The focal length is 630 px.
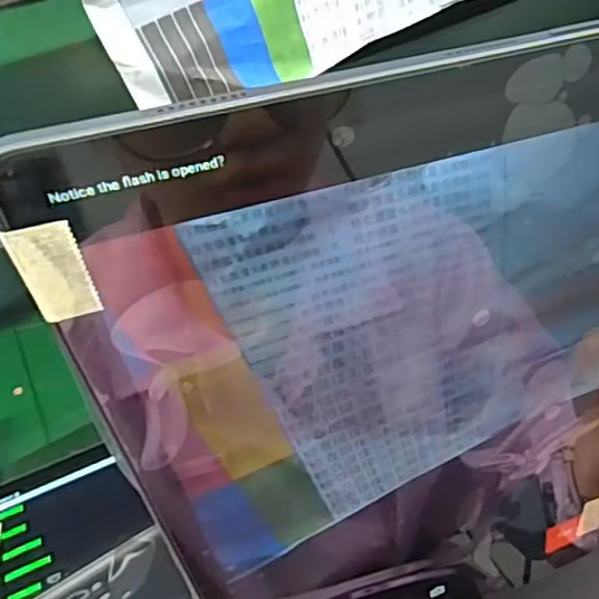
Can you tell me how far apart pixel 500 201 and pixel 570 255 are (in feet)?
0.119

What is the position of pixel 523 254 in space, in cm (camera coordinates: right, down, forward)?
(6.8, -1.4, 17.7)

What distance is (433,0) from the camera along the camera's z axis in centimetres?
36.9

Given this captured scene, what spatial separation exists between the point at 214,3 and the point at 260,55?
3.3cm

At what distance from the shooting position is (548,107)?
0.151m

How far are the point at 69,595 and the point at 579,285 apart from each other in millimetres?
376

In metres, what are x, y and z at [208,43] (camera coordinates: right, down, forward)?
(-0.040, -0.124, 0.307)

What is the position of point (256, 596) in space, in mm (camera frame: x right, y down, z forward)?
(-23, 206, 472)

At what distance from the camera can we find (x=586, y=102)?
152mm

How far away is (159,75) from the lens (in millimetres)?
303

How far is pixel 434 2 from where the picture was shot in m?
0.371

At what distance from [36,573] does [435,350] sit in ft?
1.171

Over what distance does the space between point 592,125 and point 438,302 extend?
0.066m

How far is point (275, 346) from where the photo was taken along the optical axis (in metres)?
0.178

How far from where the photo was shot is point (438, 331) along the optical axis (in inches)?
7.39

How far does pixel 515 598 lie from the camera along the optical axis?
0.385 meters

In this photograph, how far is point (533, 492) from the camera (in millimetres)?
341
